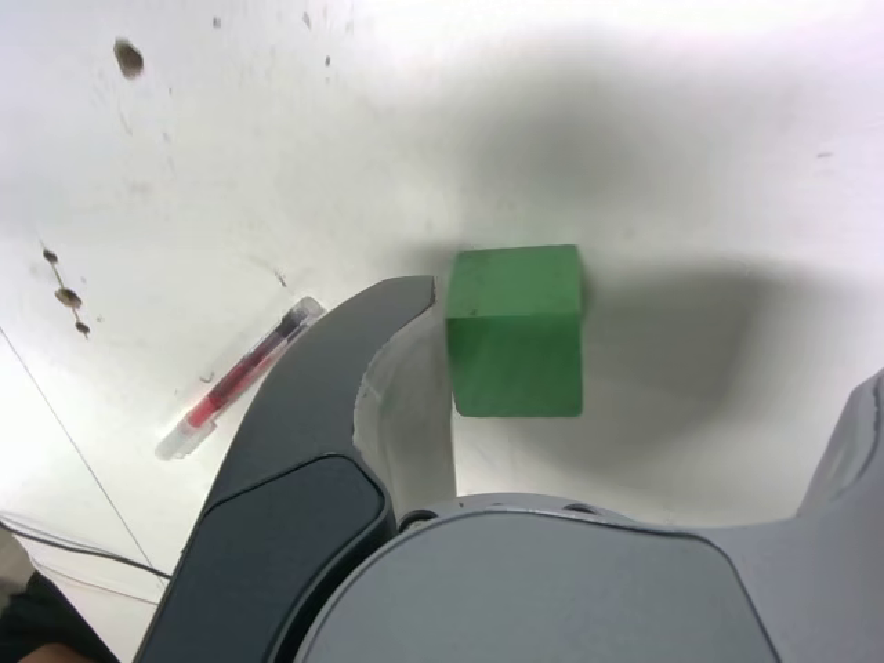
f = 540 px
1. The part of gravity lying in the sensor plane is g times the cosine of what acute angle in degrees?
52
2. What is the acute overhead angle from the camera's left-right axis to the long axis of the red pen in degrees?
48
